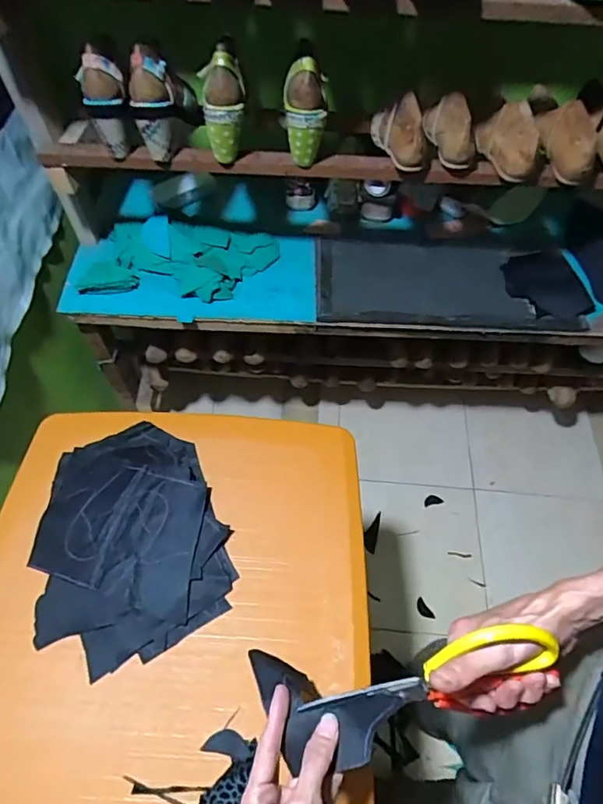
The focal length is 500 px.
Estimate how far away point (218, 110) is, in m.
0.729
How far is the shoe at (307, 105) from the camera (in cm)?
76.4
